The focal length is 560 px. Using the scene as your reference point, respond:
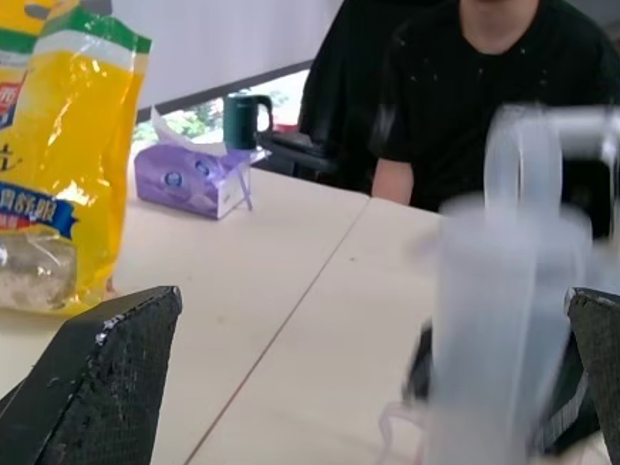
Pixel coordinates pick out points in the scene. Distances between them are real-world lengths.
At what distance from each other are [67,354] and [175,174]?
2.110ft

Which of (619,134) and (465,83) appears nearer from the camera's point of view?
(619,134)

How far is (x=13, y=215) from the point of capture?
0.46 m

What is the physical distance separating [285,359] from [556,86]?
0.70 m

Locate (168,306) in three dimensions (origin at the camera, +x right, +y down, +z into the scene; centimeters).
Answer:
(-2.5, 1.3, 9.8)

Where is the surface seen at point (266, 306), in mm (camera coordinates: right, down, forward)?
(-41, 72, 540)

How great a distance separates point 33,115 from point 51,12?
0.294 ft

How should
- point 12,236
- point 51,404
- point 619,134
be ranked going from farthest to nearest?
point 12,236, point 619,134, point 51,404

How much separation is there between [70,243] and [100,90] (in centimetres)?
13.0

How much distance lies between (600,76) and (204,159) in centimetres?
66.3

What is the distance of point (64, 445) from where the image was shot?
0.06 meters

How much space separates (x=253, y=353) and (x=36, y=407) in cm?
42.6

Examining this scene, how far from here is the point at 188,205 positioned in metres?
0.70

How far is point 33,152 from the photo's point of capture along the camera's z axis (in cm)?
45.7

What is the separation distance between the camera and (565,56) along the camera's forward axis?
912 millimetres

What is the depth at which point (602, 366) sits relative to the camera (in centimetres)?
9.0

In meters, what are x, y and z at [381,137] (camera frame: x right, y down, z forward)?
(0.136, -0.179, 1.069)

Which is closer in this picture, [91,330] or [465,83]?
[91,330]

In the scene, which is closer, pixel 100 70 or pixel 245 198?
pixel 100 70

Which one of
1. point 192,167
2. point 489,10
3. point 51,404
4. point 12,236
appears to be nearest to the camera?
point 51,404

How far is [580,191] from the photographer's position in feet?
0.67

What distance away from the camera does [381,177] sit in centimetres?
107.0

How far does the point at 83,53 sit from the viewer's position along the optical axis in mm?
467
